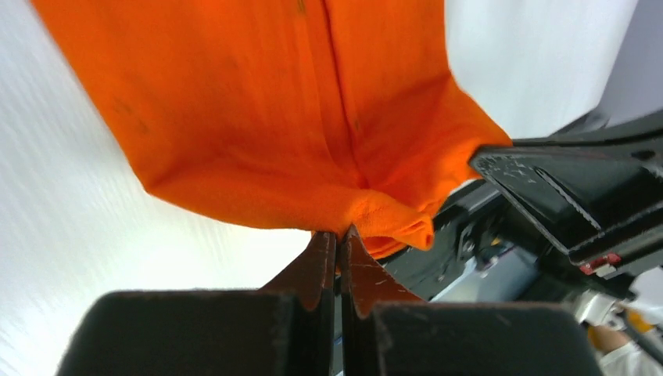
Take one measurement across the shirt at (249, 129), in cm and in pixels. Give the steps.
True span ≈ 21.1 cm
Endpoints: (110, 129), (501, 129)
Span in pixels = 501 − 110 = 391 px
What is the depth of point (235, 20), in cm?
16.4
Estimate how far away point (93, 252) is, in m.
0.17
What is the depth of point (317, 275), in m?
0.09
